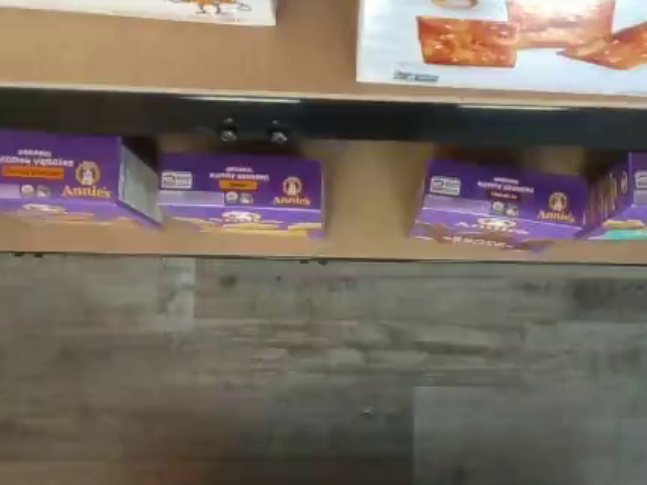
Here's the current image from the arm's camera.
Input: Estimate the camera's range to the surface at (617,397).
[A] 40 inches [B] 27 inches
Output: A
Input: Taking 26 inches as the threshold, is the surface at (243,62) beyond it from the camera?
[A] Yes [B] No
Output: B
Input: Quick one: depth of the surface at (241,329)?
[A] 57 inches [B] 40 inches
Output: B
